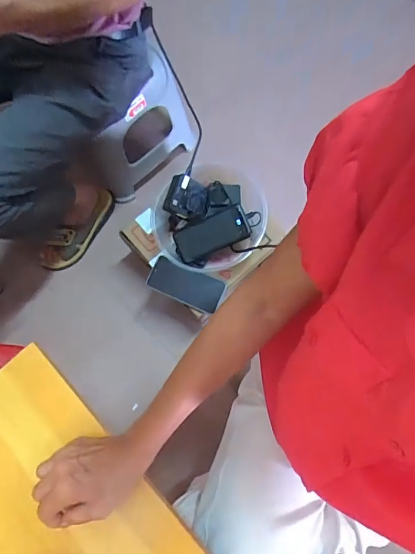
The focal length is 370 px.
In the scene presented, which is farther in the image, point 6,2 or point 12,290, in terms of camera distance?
point 12,290

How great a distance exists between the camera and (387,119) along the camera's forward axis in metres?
0.223

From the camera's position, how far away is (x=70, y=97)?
0.613 meters

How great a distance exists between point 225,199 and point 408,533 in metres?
0.627

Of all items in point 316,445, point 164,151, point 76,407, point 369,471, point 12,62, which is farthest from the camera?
point 164,151

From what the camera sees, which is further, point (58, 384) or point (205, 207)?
point (205, 207)

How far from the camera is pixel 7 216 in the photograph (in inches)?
25.46

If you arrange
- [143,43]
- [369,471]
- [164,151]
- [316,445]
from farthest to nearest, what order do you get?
[164,151], [143,43], [316,445], [369,471]

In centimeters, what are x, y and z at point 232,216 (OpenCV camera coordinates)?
(5.1, -12.3, 76.4)

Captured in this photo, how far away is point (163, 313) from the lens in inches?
38.22

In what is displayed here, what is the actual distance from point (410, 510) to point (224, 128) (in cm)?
113.1

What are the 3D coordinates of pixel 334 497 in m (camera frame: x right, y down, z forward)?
(0.129, 0.225, 0.382)

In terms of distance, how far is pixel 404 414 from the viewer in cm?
26.5

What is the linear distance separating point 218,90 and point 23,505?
1005mm

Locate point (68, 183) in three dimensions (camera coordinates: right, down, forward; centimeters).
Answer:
(-32.4, -21.7, 87.1)

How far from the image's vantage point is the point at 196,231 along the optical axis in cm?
78.0

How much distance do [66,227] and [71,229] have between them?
17mm

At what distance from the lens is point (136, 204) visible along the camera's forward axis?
1.104 metres

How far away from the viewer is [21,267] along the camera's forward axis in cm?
101.2

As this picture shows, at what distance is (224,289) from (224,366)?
0.394 meters

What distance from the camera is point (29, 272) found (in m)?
1.029

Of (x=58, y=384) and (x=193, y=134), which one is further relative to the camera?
(x=193, y=134)

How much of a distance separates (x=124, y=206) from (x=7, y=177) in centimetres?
48.9
